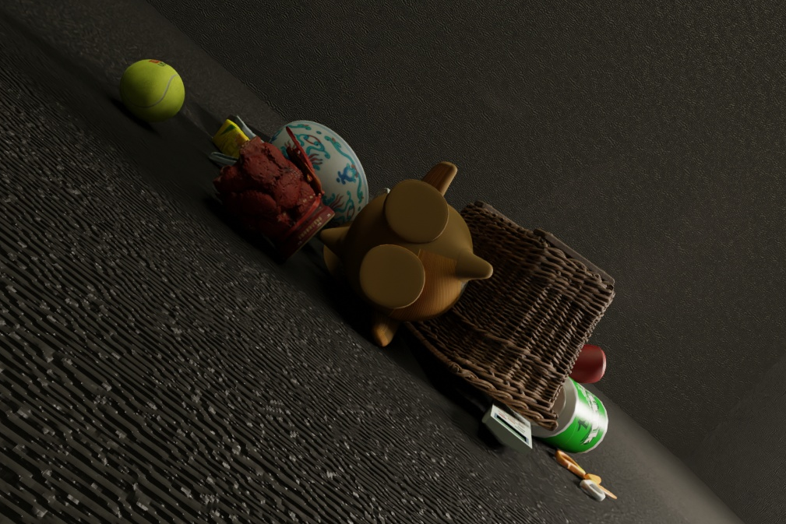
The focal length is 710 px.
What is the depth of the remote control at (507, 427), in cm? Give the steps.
Opposite edges: (482, 418), (532, 446)
True size parallel to the image plane ≈ 6.1 cm
Size in pixels = sqrt((532 - 482)^2 + (446 - 418)^2) = 57 px
Depth = focal length * true size / size in pixels = 710 * 6.1 / 57 = 76.0 cm
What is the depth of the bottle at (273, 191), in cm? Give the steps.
Opposite edges: (242, 143), (322, 228)
True size parallel to the image plane ≈ 11.3 cm
Size in pixels = sqrt((322 - 242)^2 + (228 - 143)^2) = 117 px
Depth = focal length * true size / size in pixels = 710 * 11.3 / 117 = 68.6 cm
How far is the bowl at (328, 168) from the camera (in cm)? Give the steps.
Opposite edges: (293, 121), (358, 213)
True size parallel to the image plane ≈ 13.1 cm
Size in pixels = sqrt((358 - 293)^2 + (213 - 121)^2) = 113 px
Depth = focal length * true size / size in pixels = 710 * 13.1 / 113 = 82.3 cm
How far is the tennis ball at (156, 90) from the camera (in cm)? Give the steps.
Opposite edges: (119, 90), (185, 90)
True size parallel to the image plane ≈ 7.0 cm
Size in pixels = 185 - 119 = 66 px
Depth = focal length * true size / size in pixels = 710 * 7.0 / 66 = 75.3 cm
